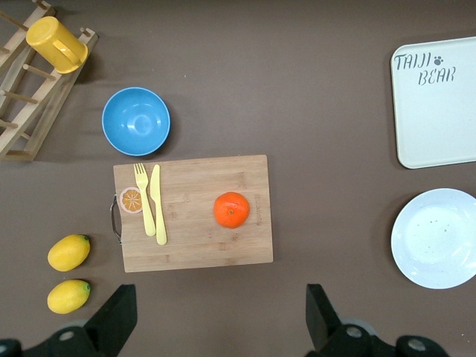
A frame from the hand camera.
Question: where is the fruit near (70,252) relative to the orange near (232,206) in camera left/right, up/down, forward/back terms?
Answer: 33.4 cm to the left, 9.7 cm down, 2.0 cm forward.

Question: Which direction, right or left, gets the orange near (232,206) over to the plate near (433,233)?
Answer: Right.

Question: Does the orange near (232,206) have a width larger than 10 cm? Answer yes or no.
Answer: No.

